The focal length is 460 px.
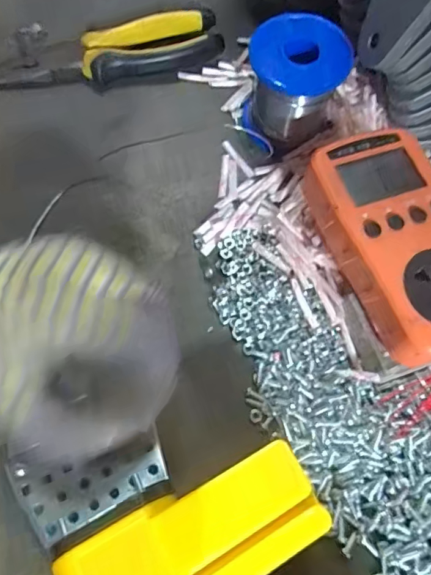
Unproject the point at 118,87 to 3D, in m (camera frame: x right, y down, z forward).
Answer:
(-0.071, -0.146, 0.328)

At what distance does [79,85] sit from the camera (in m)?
0.329

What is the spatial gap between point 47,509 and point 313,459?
0.132 metres

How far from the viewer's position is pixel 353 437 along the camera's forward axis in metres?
0.251

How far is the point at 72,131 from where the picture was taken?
0.315m

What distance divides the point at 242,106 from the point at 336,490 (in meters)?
0.255

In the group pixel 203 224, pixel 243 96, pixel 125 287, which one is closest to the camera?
pixel 125 287

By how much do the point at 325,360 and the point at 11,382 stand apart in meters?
0.165

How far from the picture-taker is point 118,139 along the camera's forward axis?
31.2 centimetres

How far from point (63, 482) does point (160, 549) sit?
2.25 inches

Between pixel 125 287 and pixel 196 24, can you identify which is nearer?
pixel 125 287

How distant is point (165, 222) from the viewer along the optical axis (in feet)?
0.982

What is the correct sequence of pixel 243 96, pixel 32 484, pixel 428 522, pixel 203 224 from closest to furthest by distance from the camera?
pixel 32 484 → pixel 428 522 → pixel 203 224 → pixel 243 96

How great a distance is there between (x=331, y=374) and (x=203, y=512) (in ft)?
0.336

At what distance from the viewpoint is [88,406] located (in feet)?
0.613

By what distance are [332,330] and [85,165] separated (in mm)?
192

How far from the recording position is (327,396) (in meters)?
0.254

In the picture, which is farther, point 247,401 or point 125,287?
point 247,401

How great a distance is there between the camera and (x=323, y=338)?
27.0 cm

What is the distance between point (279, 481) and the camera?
209 millimetres

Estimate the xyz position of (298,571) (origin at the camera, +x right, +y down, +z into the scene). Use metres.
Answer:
(0.041, 0.140, 0.238)

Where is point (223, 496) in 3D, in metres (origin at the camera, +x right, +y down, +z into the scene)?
(0.004, 0.090, 0.205)
